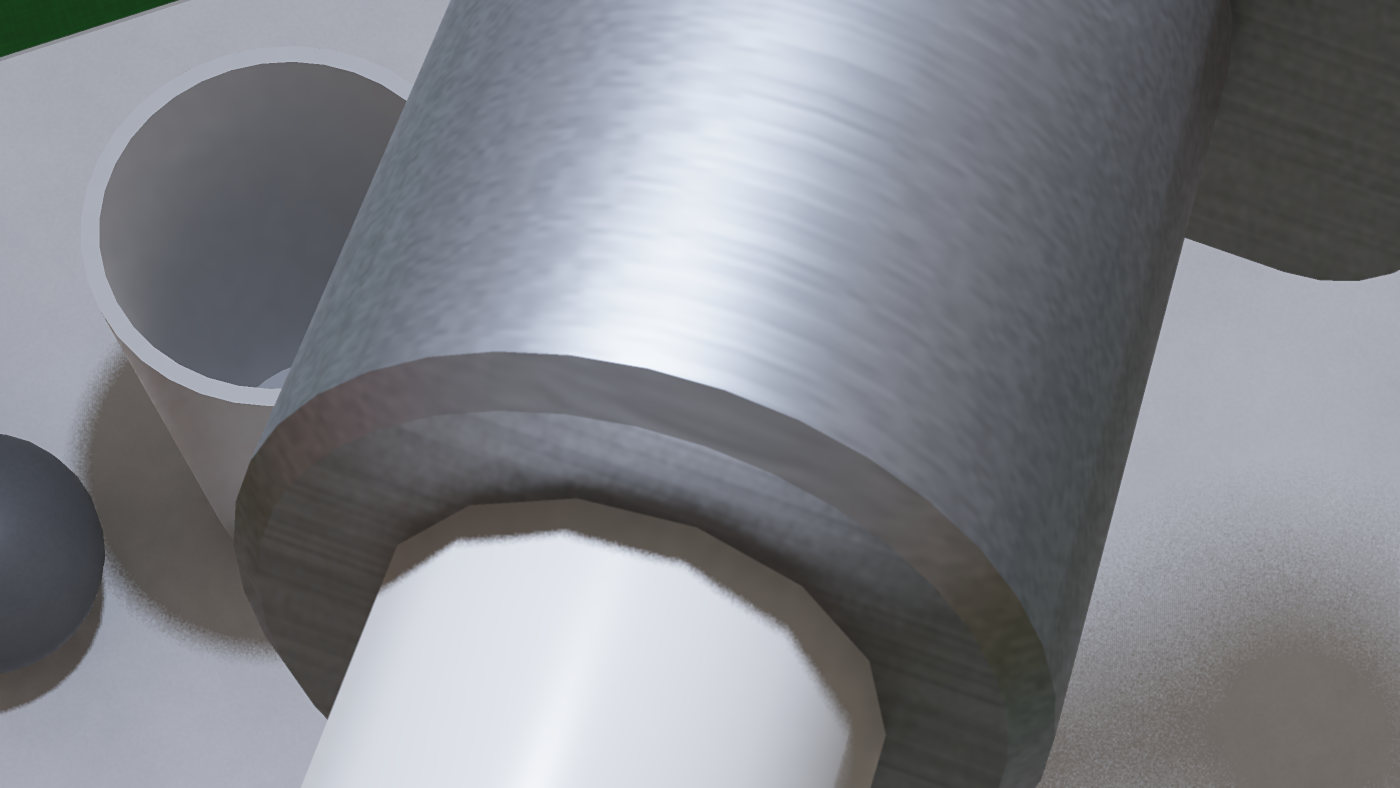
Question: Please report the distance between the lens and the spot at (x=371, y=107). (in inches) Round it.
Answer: 27

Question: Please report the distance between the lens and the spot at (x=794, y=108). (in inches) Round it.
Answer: 12

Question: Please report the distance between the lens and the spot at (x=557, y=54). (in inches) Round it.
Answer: 13

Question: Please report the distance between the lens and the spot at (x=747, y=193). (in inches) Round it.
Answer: 12

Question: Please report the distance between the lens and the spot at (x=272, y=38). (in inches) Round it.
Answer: 32

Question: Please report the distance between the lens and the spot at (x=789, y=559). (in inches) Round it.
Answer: 12

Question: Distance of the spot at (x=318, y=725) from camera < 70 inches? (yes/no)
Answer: Yes.

